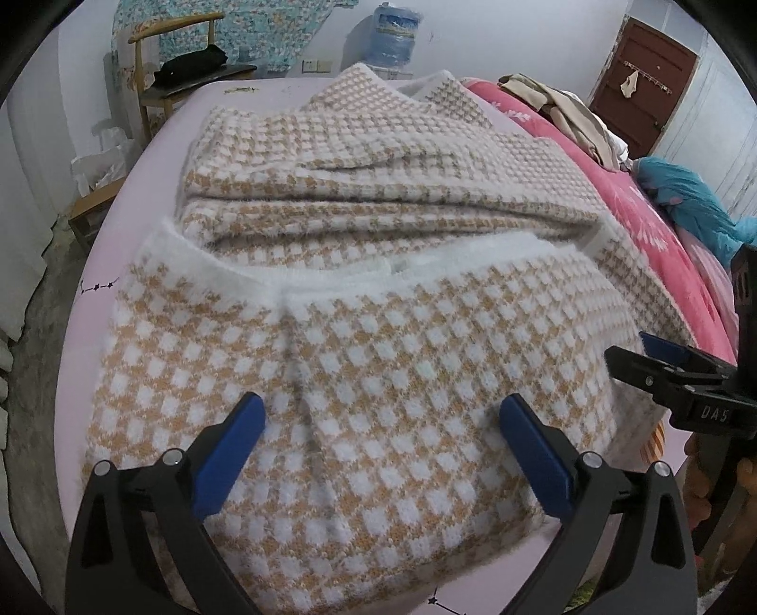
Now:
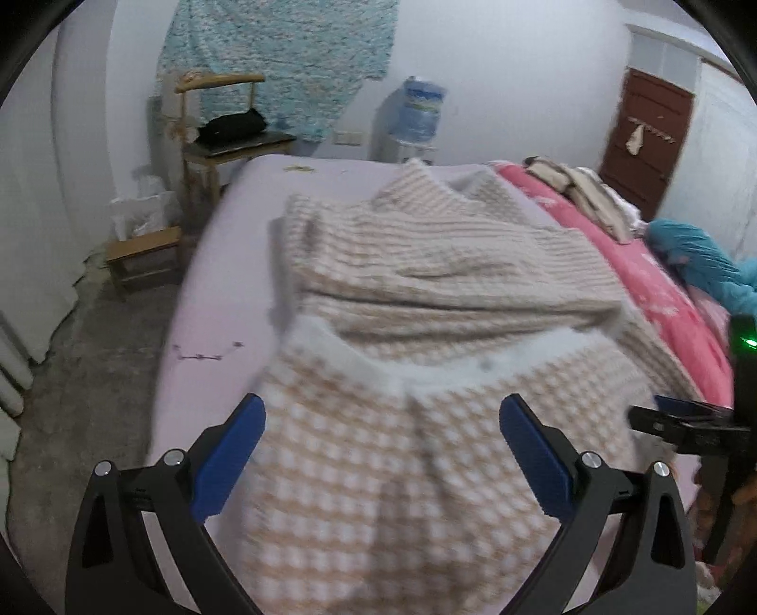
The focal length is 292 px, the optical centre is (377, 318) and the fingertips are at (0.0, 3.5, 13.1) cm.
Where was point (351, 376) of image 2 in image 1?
[201, 285]
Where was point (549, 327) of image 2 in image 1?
[502, 229]
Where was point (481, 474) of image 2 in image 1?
[369, 419]
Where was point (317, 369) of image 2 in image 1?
[159, 278]
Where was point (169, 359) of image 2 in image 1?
[76, 297]
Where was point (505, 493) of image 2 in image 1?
[402, 451]
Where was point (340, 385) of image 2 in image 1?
[188, 296]
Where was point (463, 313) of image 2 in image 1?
[378, 205]
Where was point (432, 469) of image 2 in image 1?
[301, 406]
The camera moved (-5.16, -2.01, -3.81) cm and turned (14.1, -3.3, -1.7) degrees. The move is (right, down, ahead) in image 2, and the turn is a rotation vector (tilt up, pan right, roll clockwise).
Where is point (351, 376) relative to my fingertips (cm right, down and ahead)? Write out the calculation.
Match in image 1: (201, 285)
Lens distortion: too large to triangulate
Depth ~ 15.5 cm
Right of the camera = (x - centre x) * depth / focal length = (351 - 377) * 15.5 / 292 = -1.4 cm
Down from the camera = (y - centre y) * depth / focal length = (376 - 318) * 15.5 / 292 = 3.1 cm
Offset = (right, down, depth) - fingertips = (-1.4, 3.1, 15.5) - (0.0, 3.5, 13.1) = (-1.4, -0.4, 2.4) cm
Between the fingers? no
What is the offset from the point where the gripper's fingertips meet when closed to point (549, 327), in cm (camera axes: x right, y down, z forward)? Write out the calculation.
Match in image 1: (502, 229)
Lens distortion: too large to triangulate
Depth ~ 21.2 cm
Right of the camera ~ 14.3 cm
Down from the camera ~ 0.7 cm
Offset = (right, down, depth) - fingertips = (14.3, 0.7, 21.2) - (0.0, 3.5, 13.1) = (14.3, -2.8, 8.1) cm
Between the fingers? no
